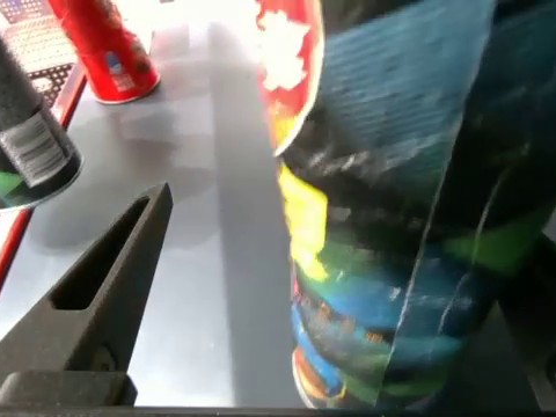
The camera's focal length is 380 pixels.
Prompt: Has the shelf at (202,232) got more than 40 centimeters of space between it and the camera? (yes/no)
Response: No

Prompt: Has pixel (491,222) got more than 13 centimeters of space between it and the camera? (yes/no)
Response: No

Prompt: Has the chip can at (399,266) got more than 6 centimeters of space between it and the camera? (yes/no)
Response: Yes

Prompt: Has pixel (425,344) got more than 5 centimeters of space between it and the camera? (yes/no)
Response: Yes

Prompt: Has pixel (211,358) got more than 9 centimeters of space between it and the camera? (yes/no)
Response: Yes

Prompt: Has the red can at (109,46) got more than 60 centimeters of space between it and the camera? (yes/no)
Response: No

